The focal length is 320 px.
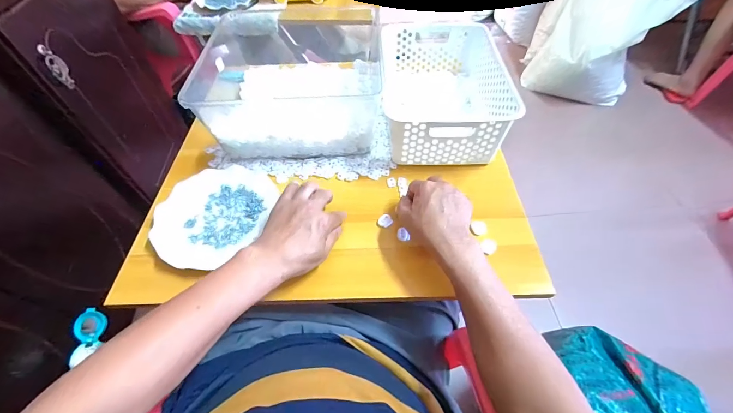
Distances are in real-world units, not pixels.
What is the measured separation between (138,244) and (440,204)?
0.442m

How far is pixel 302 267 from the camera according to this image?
391 mm

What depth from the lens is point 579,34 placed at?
1291 mm

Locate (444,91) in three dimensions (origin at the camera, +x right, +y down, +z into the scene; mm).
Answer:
(162, -240, 665)

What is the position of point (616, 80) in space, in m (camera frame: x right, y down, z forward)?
(1.058, -0.535, 1.349)

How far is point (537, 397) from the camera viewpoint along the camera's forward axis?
0.989 ft

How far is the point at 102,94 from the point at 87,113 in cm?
6.2

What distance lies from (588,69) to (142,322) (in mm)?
1668

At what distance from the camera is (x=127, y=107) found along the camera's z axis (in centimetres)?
84.4

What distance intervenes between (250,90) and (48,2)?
46.8cm

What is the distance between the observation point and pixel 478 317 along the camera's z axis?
1.138ft

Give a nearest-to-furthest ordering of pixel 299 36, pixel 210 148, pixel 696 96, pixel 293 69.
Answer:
1. pixel 210 148
2. pixel 293 69
3. pixel 299 36
4. pixel 696 96

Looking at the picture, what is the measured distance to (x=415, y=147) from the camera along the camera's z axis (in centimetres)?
51.2

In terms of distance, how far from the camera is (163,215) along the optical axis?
1.610 feet

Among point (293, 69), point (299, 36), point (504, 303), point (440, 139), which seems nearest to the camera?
point (504, 303)

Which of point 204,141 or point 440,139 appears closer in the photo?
point 440,139

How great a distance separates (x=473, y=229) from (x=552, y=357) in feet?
0.646

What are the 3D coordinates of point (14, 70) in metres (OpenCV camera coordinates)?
(-0.676, -0.261, 0.613)

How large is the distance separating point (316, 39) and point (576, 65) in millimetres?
1074

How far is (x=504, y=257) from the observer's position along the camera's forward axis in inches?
19.21

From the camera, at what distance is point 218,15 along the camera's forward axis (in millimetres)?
927

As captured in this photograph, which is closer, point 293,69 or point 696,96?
point 293,69

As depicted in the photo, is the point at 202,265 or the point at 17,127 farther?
the point at 17,127
